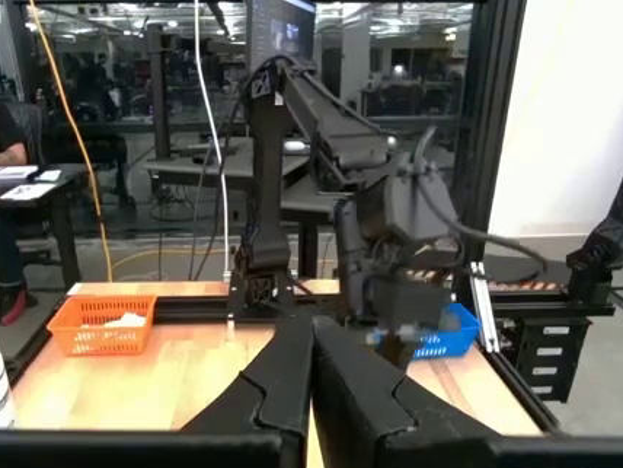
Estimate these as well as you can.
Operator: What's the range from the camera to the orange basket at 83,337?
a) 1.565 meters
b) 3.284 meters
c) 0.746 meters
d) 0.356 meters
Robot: c
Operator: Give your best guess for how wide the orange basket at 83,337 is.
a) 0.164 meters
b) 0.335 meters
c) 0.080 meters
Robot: a
